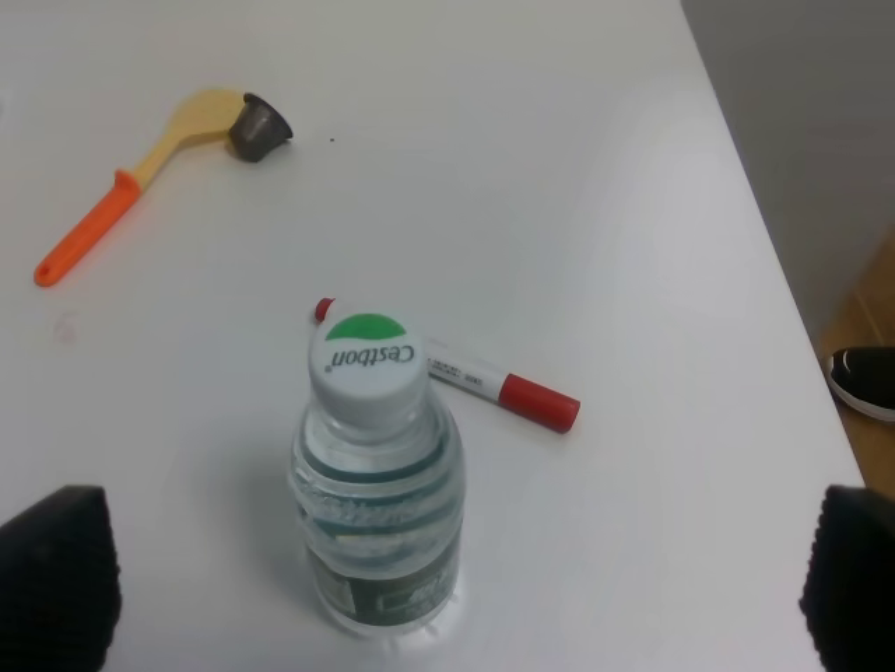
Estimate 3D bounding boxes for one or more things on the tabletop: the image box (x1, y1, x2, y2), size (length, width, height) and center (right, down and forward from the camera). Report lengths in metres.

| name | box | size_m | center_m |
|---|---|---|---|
| clear plastic water bottle | [289, 312, 464, 634] | [0.053, 0.041, 0.178] | [-0.023, 0.064, 0.295] |
| small dark gray cup | [228, 92, 292, 162] | [0.028, 0.025, 0.034] | [-0.111, -0.118, 0.509] |
| spoon with orange handle | [34, 90, 243, 287] | [0.163, 0.032, 0.018] | [-0.173, -0.087, 0.494] |

